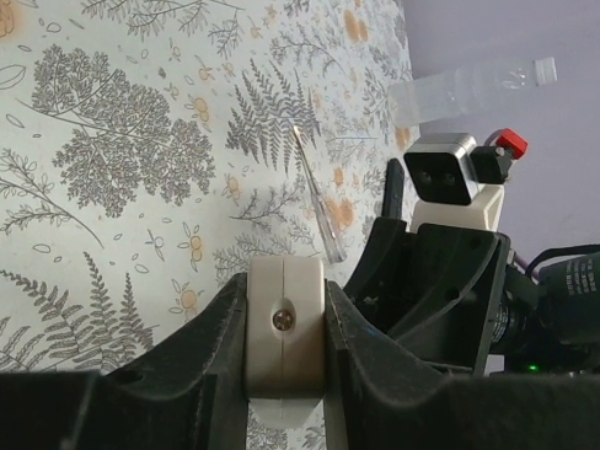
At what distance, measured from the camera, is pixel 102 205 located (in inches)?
9.93

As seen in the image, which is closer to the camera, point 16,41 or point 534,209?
point 16,41

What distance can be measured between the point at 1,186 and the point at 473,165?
0.251m

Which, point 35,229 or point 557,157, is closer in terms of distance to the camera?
point 35,229

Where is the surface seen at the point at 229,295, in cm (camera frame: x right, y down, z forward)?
(-1.8, 1.8, 12.3)

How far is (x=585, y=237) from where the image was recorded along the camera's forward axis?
0.737m

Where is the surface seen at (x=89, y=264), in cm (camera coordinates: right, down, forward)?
(-10.7, 2.0, 24.1)

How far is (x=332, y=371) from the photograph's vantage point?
0.333 ft

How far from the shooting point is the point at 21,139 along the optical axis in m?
0.218

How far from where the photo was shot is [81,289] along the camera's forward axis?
0.236 metres

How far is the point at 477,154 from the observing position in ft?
0.943

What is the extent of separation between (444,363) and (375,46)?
20.01 inches

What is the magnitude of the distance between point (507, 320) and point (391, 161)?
369 millimetres

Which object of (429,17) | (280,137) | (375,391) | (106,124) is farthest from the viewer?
(429,17)

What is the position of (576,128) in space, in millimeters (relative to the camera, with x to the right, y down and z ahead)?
(419, -146, 735)

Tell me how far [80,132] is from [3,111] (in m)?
0.039

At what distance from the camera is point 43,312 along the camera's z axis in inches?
8.57

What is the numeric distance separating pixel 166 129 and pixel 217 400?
25.1cm

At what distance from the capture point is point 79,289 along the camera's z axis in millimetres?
235

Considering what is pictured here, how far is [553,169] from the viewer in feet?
2.469

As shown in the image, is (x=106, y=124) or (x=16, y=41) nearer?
(x=16, y=41)

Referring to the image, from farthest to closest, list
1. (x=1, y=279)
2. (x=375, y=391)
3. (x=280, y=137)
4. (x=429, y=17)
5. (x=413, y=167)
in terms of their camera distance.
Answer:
(x=429, y=17), (x=280, y=137), (x=413, y=167), (x=1, y=279), (x=375, y=391)

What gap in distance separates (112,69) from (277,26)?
0.208 metres
